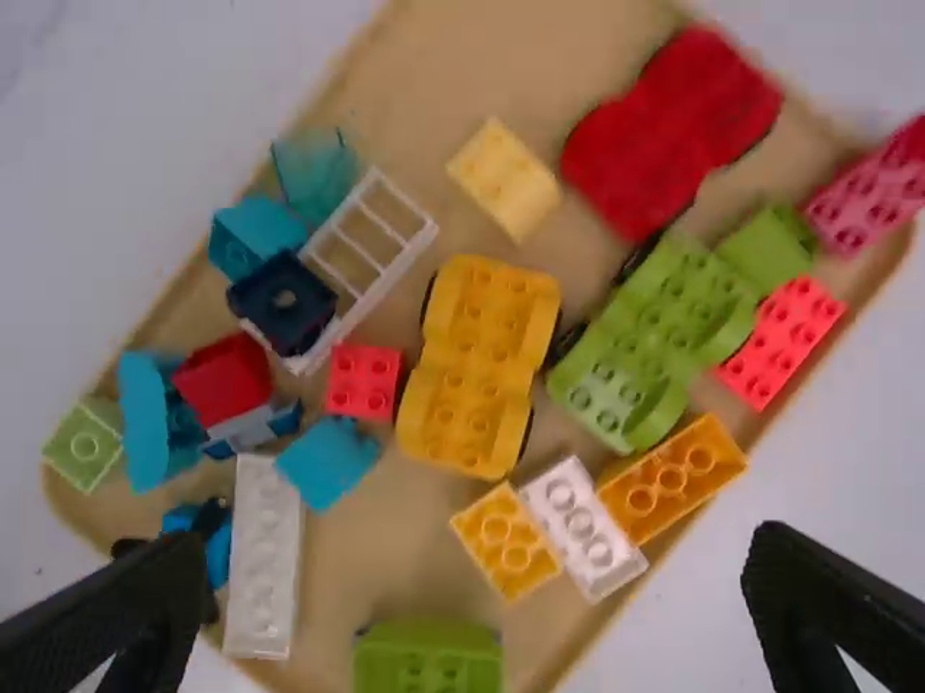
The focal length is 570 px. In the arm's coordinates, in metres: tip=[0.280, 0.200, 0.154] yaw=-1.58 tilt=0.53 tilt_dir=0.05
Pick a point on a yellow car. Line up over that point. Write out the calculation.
Yellow car: at (484, 318)
Spot straight below the gripper: (489, 455)
Error right in the image ≈ -0.002 m
Error up in the image ≈ 0.062 m
Image right, in the arm's axes = (cos(yaw), sin(yaw)) = (cos(-1.58), sin(-1.58)) = (-0.009, -1.000)
Image up, in the arm's axes = (-sin(yaw), cos(yaw)) = (1.000, -0.009)
Move = error right · image right + error up · image up = -0.002 · (-0.009, -1.000) + 0.062 · (1.000, -0.009) = (0.062, 0.001) m
New position = tip + move = (0.280, 0.200) + (0.062, 0.001) = (0.342, 0.201) m
Distance to move = √(0.062² + 0.001²) = 0.062 m
Lined up before moving (within 0.02 m)? 0.062 ≥ 0.02, so no
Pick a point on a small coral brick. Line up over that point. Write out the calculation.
Small coral brick: at (363, 384)
Spot straight below the gripper: (489, 455)
Error right in the image ≈ -0.057 m
Error up in the image ≈ 0.032 m
Image right, in the arm's axes = (cos(yaw), sin(yaw)) = (cos(-1.58), sin(-1.58)) = (-0.009, -1.000)
Image up, in the arm's axes = (-sin(yaw), cos(yaw)) = (1.000, -0.009)
Move = error right · image right + error up · image up = -0.057 · (-0.009, -1.000) + 0.032 · (1.000, -0.009) = (0.033, 0.057) m
New position = tip + move = (0.280, 0.200) + (0.033, 0.057) = (0.313, 0.257) m
Distance to move = √(0.033² + 0.057²) = 0.066 m
Lined up before moving (within 0.02 m)? 0.066 ≥ 0.02, so no
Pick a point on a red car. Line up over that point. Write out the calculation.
Red car: at (671, 130)
Spot straight below the gripper: (489, 455)
Error right in the image ≈ 0.082 m
Error up in the image ≈ 0.144 m
Image right, in the arm's axes = (cos(yaw), sin(yaw)) = (cos(-1.58), sin(-1.58)) = (-0.009, -1.000)
Image up, in the arm's axes = (-sin(yaw), cos(yaw)) = (1.000, -0.009)
Move = error right · image right + error up · image up = 0.082 · (-0.009, -1.000) + 0.144 · (1.000, -0.009) = (0.143, -0.083) m
New position = tip + move = (0.280, 0.200) + (0.143, -0.083) = (0.423, 0.117) m
Distance to move = √(0.143² + (-0.083)²) = 0.165 m
Lined up before moving (within 0.02 m)? 0.165 ≥ 0.02, so no
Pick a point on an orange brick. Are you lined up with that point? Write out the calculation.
Orange brick: at (671, 482)
Spot straight below the gripper: (489, 455)
Error right in the image ≈ 0.083 m
Error up in the image ≈ -0.013 m
Image right, in the arm's axes = (cos(yaw), sin(yaw)) = (cos(-1.58), sin(-1.58)) = (-0.009, -1.000)
Image up, in the arm's axes = (-sin(yaw), cos(yaw)) = (1.000, -0.009)
Move = error right · image right + error up · image up = 0.083 · (-0.009, -1.000) + (-0.013) · (1.000, -0.009) = (-0.014, -0.083) m
New position = tip + move = (0.280, 0.200) + (-0.014, -0.083) = (0.266, 0.117) m
Distance to move = √((-0.014)² + (-0.083)²) = 0.084 m
Lined up (within 0.02 m)? 0.084 ≥ 0.02, so no
